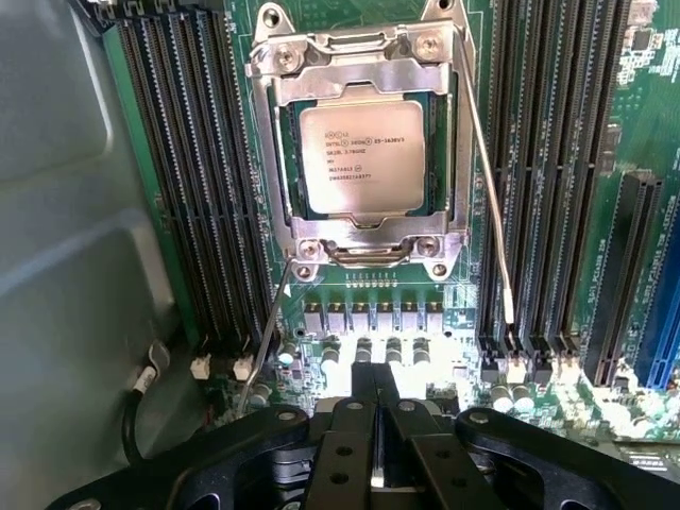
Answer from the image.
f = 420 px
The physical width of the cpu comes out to 1.7 inches.
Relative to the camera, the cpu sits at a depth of 5.7 inches.
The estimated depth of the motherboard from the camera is 5.4 inches.
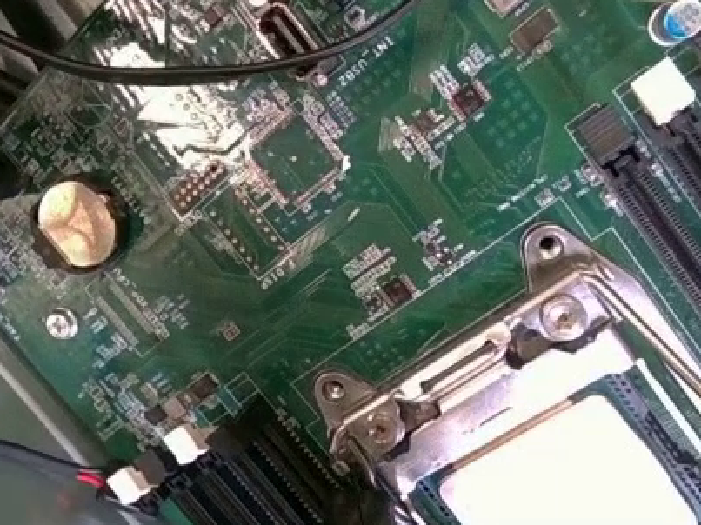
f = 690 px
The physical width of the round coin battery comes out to 0.8 inches.
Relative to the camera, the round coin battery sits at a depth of 6.1 inches.
